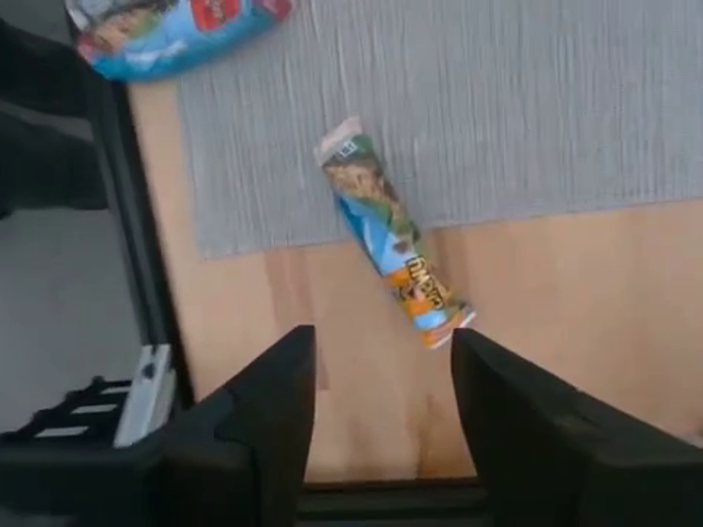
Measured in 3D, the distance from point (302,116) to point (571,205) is 6.2 in.
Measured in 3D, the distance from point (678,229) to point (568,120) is 3.2 in.
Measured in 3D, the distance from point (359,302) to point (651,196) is 6.6 in.
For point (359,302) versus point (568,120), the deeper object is point (359,302).
